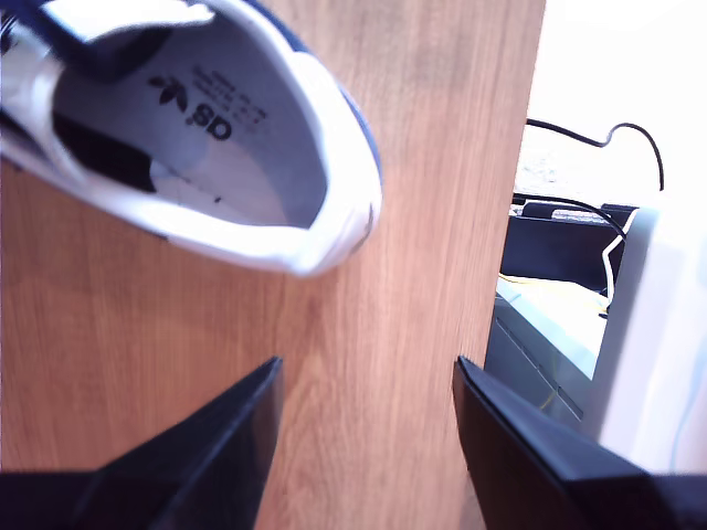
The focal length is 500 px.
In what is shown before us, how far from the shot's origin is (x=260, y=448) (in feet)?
0.359

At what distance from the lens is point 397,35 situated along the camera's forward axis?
21.9 cm

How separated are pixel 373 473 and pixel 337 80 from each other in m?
0.203

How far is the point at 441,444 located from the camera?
272 mm

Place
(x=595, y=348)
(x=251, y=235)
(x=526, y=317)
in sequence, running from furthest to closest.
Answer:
(x=526, y=317)
(x=595, y=348)
(x=251, y=235)

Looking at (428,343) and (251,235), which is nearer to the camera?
(251,235)

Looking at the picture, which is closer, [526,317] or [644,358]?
[644,358]

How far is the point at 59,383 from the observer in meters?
0.251

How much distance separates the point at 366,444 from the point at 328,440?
20 mm

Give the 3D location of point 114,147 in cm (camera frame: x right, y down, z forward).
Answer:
(-8.9, -4.3, 18.3)

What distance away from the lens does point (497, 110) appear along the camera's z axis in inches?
9.02

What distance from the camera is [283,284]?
0.244m

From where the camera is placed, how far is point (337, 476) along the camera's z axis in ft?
0.896

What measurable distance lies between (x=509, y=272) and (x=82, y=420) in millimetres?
735

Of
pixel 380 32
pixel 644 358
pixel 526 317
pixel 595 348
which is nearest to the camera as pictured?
pixel 380 32

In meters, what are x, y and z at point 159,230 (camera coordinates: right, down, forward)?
(-0.065, -0.011, 0.164)

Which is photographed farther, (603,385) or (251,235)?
(603,385)

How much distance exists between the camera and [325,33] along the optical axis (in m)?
0.217

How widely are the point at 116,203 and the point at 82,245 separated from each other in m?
0.091

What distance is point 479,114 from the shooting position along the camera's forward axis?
229mm

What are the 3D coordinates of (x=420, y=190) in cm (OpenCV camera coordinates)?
(2.8, -3.5, 23.6)

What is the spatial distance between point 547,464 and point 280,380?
0.214ft

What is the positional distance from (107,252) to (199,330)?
56 mm
